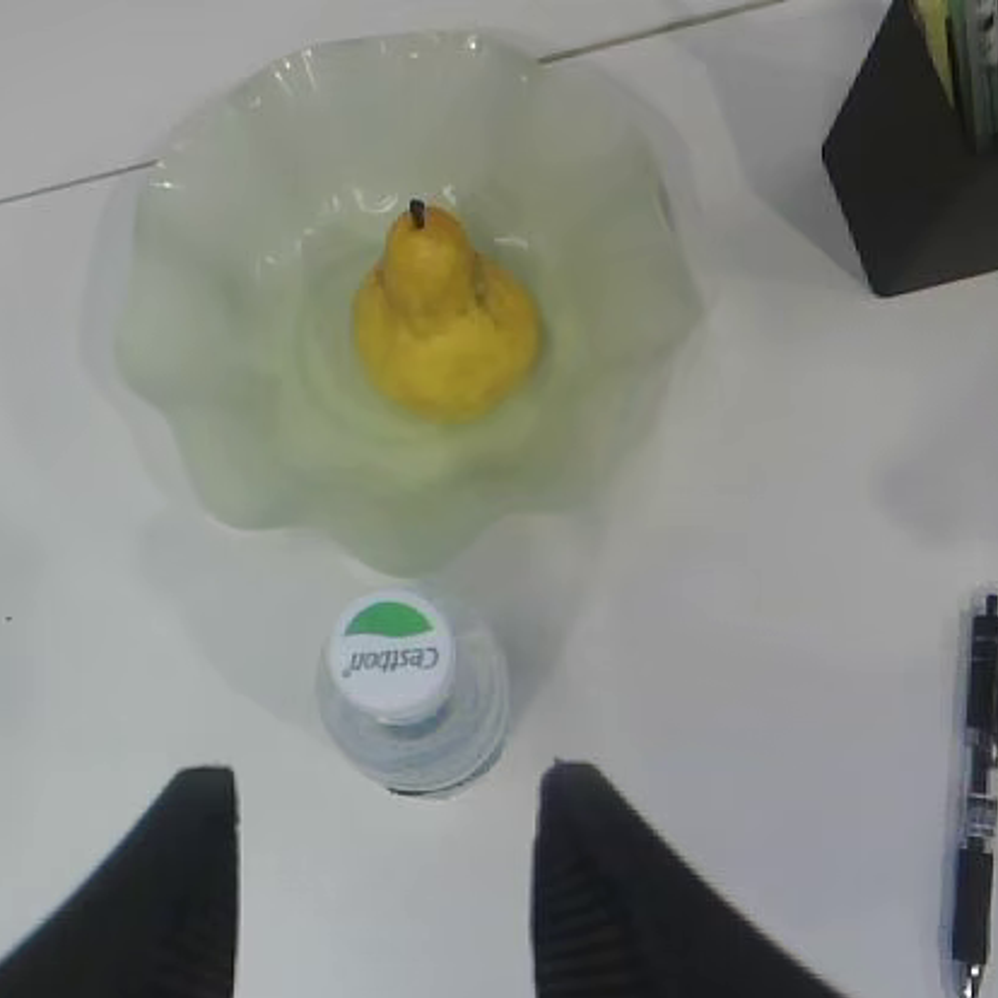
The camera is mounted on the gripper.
my fingertips and the black pen holder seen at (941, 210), less than 0.2 m apart? -> No
my fingertips and the bottle, less than 0.08 m apart? -> No
my fingertips and the yellow pear, less than 0.2 m apart? -> No
